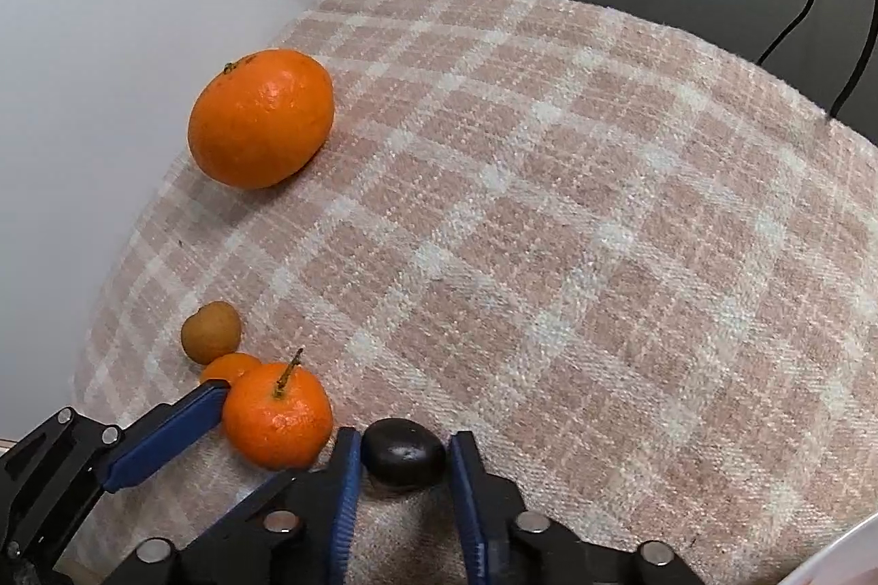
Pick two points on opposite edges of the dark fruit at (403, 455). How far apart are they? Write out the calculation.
Real size ≈ 2.1 cm
Edges: (403, 419), (403, 488)
Apparent size = 488 - 419 = 69 px
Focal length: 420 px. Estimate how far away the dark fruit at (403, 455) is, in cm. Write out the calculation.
Distance = focal length × real size / apparent size = 420 × 2.1 / 69 = 12.8 cm
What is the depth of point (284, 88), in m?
0.148
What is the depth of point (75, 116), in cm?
17.1
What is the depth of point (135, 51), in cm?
17.4
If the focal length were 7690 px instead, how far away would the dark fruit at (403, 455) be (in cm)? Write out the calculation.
Distance = focal length × real size / apparent size = 7690 × 2.1 / 69 = 234.0 cm
